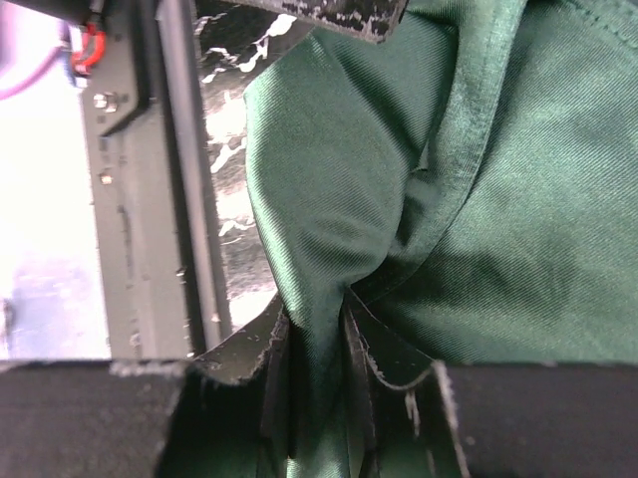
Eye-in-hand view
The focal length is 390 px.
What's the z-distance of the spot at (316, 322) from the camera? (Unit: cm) 10.9 cm
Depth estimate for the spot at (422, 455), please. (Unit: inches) 1.9 in
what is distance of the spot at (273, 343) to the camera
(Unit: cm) 9.1 cm
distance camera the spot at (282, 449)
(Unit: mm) 106 mm
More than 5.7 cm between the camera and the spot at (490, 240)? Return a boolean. true
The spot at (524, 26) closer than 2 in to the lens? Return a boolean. false
